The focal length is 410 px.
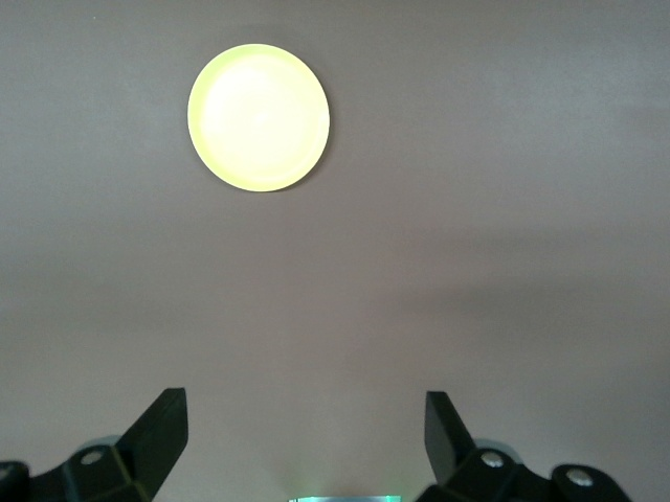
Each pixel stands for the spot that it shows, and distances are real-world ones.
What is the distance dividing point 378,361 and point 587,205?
381 mm

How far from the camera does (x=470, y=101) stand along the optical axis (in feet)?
1.764

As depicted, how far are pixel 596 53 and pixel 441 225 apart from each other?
11.67 inches

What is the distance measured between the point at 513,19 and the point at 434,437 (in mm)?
558

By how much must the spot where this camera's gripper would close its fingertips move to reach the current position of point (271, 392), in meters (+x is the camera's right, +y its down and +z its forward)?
(-0.094, 0.163, 0.479)

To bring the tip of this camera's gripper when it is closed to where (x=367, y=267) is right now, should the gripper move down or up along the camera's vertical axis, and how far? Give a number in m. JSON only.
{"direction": "up", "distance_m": 0.038}

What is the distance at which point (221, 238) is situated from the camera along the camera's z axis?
581 millimetres

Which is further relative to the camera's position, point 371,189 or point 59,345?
point 59,345

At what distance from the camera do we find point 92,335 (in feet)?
2.024

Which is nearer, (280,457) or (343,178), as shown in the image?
(343,178)

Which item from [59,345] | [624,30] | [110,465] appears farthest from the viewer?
[59,345]

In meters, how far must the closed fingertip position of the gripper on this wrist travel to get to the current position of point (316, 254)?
0.428

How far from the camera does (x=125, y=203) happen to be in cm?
56.8

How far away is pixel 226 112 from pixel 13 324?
18.24 inches

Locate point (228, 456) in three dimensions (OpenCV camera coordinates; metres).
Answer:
(-0.182, 0.341, 0.672)

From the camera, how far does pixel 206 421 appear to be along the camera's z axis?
0.655 meters

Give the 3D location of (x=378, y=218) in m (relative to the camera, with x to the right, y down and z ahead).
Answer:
(0.058, -0.049, 0.575)

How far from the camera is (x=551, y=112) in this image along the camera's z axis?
0.541m

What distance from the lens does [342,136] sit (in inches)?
21.58

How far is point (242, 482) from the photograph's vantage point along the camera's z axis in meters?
0.685

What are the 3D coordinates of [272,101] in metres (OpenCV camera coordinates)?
(-0.086, -0.199, 0.532)

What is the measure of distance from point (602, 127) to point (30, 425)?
0.979 meters

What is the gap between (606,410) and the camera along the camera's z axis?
654 mm

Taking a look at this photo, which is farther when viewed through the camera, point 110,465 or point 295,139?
point 295,139

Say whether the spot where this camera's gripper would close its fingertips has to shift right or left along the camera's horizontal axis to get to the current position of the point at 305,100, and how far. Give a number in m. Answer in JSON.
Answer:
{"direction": "left", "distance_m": 0.032}

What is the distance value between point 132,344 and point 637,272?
77.1 centimetres

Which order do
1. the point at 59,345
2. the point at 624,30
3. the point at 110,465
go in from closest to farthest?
the point at 110,465
the point at 624,30
the point at 59,345
